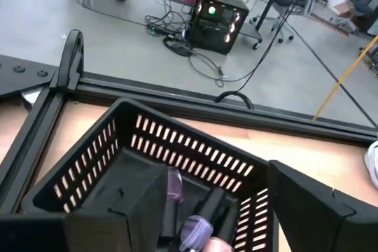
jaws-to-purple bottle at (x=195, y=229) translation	left by 10 millimeters, then down by 78 millimeters, then forward by 41 millimeters
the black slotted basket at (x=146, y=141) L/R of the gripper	left
